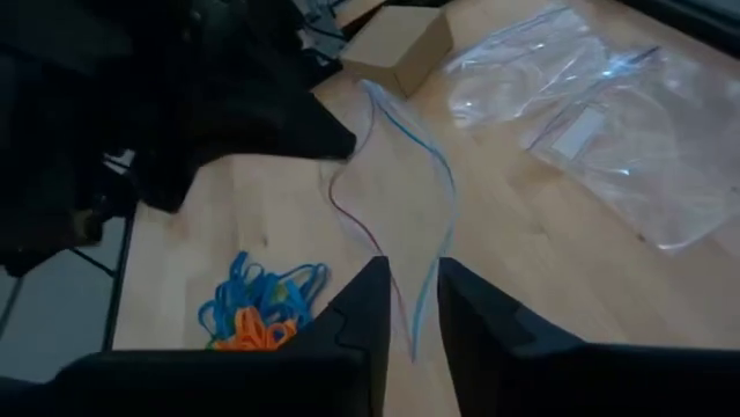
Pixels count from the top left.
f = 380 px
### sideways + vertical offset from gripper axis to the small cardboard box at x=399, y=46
The gripper should go 20 mm to the right and 80 mm up.

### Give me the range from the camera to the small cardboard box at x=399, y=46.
447 mm, roughly.

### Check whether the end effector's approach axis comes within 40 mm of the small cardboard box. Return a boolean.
false

